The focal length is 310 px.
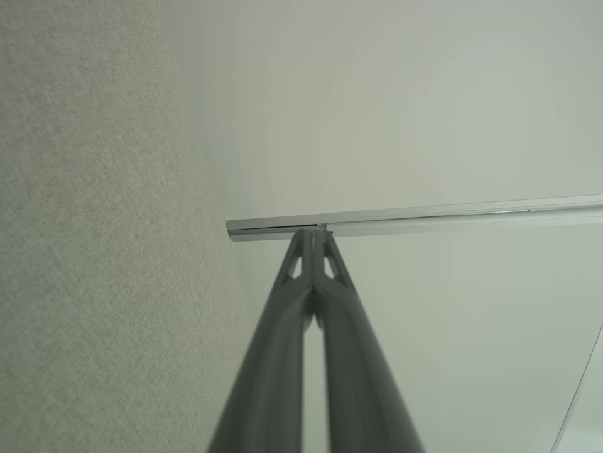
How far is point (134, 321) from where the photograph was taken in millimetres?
225

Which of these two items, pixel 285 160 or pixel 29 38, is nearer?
pixel 29 38

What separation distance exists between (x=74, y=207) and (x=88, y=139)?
46 millimetres

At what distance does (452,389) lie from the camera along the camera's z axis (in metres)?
0.894

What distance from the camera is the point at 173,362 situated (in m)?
0.267

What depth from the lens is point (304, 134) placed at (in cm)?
65.4

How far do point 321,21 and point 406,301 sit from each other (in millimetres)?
695

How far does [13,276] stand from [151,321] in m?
0.111

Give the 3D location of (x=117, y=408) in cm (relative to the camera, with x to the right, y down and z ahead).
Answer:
(-11.8, 11.7, 20.3)

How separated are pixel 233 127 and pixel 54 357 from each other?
571mm

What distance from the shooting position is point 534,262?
726 millimetres

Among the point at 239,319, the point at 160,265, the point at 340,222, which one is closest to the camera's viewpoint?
the point at 160,265

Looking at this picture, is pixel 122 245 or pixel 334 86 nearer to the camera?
pixel 122 245

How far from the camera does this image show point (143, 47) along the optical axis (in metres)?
0.265

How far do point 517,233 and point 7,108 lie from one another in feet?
2.879

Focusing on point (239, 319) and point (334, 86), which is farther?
point (334, 86)

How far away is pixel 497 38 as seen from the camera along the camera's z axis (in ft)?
1.722

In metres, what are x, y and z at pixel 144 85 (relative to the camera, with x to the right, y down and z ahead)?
(-0.133, -0.119, 0.261)

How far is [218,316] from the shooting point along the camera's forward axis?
0.374 m

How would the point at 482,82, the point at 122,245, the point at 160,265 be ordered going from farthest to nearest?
the point at 482,82 > the point at 160,265 > the point at 122,245

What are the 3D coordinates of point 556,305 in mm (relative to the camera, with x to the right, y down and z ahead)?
(659, 205, 744)

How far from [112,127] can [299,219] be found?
55.8 cm

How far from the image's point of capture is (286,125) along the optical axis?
648mm
